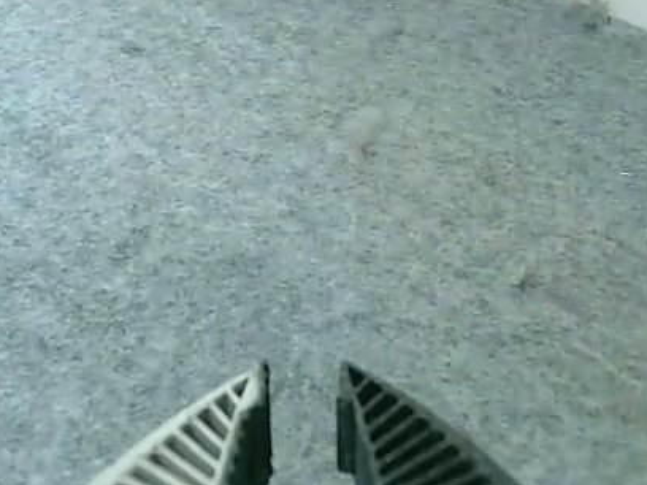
Query: What distance separates the point at (329,479) from the point at (165,473) in cm? Return JSON.
Result: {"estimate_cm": 12.0}
Query: What distance separates the point at (103,225) from the point at (527,373) in cm? Return JSON.
Result: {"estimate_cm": 16.2}
Query: What distance separates the point at (16,477) from the point at (132,83) in cm? Return JSON.
Result: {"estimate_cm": 18.2}
Query: Tell me the distance from the viewpoint to the point at (132,83). Give it in cm. Return JSON.
Result: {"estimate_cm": 32.5}
Query: Of the point at (165,473) and the point at (103,225), which sits deeper in the scene? Return JSON.
Result: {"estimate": "point at (103,225)"}
Query: From this vantage point, how far off is the point at (517,325) in cm? Return JSON.
Result: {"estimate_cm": 24.9}
Query: How far does the camera sit from the point at (16,477) in cm? Return JSON.
Result: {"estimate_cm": 20.6}
Query: Camera-to-point at (527,373) range in cm? Return JSON.
Result: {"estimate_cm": 23.7}
